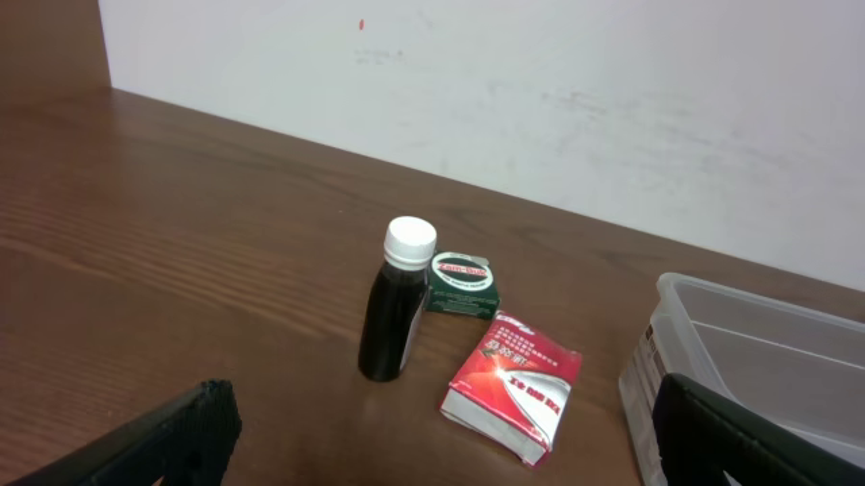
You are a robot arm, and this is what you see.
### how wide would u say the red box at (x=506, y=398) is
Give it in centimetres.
6.6cm

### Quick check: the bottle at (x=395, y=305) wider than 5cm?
No

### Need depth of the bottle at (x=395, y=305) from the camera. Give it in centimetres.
26.6cm

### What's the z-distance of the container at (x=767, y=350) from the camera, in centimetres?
32.7cm

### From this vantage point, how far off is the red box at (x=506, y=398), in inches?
10.6in

